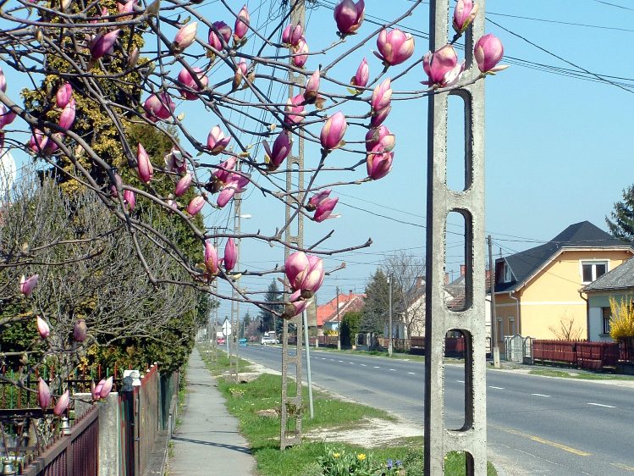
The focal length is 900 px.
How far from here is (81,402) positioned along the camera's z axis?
6.20 meters

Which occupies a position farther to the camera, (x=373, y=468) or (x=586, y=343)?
(x=586, y=343)

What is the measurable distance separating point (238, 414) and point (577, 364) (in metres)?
23.1

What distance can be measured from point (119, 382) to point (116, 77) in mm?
9288

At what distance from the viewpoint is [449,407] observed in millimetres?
21170

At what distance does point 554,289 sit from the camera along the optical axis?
56.2 meters

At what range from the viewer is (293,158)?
14.8 m

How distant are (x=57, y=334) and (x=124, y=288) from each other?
4.33 ft

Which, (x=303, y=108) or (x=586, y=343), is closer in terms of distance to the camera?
(x=303, y=108)

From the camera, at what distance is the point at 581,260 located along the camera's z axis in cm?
5584

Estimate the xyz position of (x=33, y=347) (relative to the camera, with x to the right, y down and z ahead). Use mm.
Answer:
(-1272, 492, 4016)

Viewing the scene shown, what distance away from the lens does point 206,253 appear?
2477mm

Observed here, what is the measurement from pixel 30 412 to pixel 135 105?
5.53 meters

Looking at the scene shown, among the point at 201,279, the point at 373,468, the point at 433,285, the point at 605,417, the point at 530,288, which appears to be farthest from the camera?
the point at 530,288

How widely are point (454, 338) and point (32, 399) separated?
171 feet

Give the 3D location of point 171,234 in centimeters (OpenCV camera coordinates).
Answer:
(-225, -6, 1386)

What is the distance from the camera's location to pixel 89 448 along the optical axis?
5356mm

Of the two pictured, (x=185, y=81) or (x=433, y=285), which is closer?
(x=185, y=81)

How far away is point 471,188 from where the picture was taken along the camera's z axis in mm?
5718

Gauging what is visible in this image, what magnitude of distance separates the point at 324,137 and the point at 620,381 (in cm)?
3085

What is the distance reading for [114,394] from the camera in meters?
6.16

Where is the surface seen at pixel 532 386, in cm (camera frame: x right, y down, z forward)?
(666, 460, 2773)

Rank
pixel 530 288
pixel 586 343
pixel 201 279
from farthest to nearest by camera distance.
1. pixel 530 288
2. pixel 586 343
3. pixel 201 279
